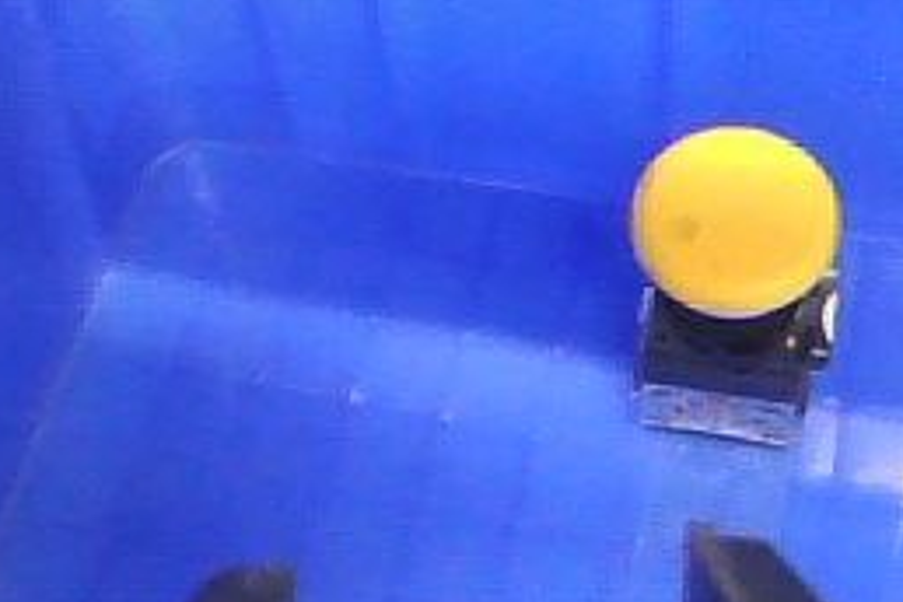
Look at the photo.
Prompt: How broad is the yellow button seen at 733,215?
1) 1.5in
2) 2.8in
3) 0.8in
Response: 1

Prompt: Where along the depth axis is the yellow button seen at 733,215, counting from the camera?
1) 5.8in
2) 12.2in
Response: 2

